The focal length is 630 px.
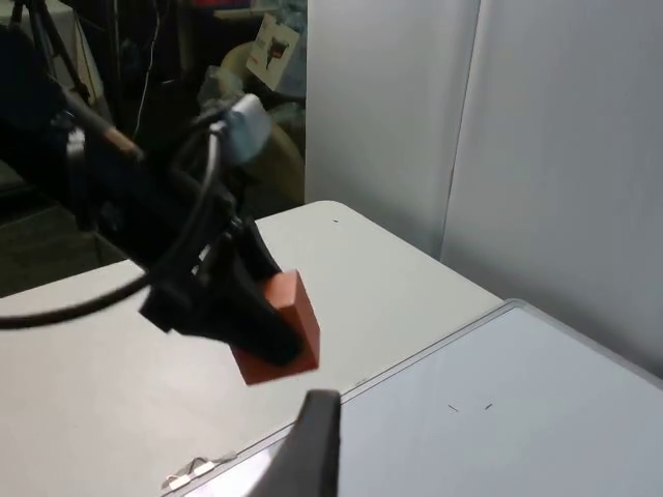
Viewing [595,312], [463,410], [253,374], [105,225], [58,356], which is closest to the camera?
[105,225]

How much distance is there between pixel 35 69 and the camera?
32.6cm

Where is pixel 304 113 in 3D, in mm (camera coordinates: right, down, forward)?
(-85, -492, 2023)

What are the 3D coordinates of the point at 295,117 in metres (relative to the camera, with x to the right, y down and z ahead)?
(-0.110, -0.475, 2.007)

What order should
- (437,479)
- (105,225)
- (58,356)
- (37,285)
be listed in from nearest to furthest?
(105,225), (437,479), (58,356), (37,285)

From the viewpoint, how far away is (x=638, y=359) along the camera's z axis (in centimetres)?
80.4

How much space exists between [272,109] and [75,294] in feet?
4.282

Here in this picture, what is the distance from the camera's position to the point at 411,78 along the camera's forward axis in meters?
0.979

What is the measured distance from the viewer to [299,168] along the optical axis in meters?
1.929

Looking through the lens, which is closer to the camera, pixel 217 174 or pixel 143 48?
pixel 217 174

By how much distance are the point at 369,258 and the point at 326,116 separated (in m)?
0.343

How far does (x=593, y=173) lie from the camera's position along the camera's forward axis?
779mm

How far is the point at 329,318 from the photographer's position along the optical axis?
0.848 m

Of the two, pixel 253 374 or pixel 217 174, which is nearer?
pixel 217 174

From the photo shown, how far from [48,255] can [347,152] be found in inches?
62.92

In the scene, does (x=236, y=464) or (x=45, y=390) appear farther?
(x=45, y=390)

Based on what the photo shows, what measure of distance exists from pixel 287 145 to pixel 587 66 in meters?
1.317

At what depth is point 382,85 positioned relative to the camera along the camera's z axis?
1.034 meters

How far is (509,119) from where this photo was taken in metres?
0.856

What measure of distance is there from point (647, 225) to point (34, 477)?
71.3 centimetres

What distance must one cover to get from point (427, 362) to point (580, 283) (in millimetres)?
245

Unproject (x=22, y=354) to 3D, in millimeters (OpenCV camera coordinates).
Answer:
(-371, 106, 768)

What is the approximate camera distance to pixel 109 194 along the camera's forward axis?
342mm
